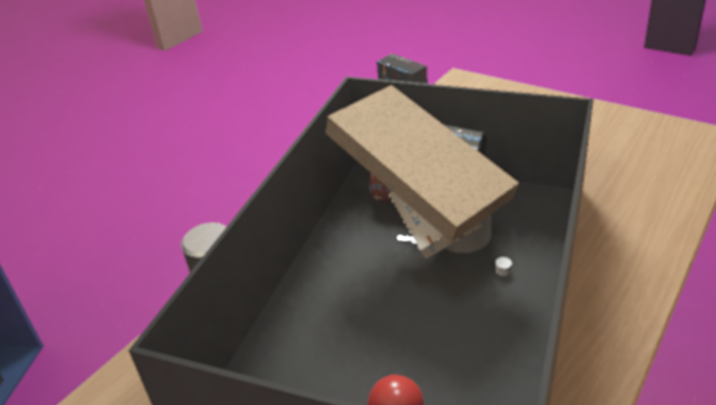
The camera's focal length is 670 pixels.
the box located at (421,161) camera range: 902 millimeters
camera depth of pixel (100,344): 1777 millimeters
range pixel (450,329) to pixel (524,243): 199 millimeters
